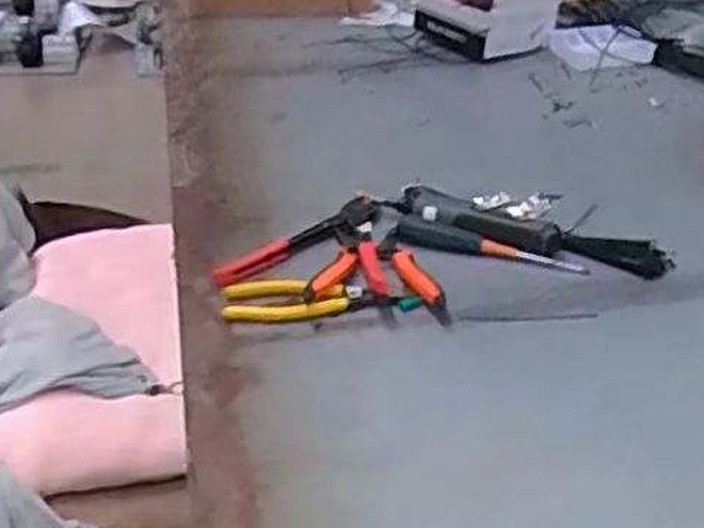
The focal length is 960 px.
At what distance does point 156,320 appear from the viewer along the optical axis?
3.408ft

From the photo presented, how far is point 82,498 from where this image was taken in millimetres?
875

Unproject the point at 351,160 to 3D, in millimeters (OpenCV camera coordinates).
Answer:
(0, -116, 1079)

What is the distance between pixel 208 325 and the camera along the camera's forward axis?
2.621ft

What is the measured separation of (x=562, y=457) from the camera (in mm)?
661

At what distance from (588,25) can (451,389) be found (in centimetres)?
89.2

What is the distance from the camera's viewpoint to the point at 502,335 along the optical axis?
2.582 ft

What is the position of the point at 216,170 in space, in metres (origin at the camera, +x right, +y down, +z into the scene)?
(-0.139, -0.096, 1.002)

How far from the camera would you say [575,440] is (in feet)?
2.208

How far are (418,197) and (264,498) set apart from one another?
389 mm

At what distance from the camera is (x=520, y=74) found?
4.233 feet

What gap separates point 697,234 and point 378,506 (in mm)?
501

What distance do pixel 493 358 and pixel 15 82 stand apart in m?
2.297

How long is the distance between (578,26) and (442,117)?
403 millimetres

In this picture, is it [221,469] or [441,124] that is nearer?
[221,469]

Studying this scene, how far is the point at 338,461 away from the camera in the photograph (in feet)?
2.173

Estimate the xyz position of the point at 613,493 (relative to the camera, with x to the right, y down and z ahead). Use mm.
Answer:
(177, 156, 637)

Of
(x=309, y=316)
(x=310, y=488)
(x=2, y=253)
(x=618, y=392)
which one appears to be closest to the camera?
(x=310, y=488)

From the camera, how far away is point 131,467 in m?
0.878

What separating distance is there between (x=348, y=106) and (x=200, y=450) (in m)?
0.598

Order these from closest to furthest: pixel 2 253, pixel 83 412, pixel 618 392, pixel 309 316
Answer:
pixel 618 392, pixel 309 316, pixel 83 412, pixel 2 253

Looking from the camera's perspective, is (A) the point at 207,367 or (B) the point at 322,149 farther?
(B) the point at 322,149

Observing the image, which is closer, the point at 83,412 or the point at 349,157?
the point at 83,412
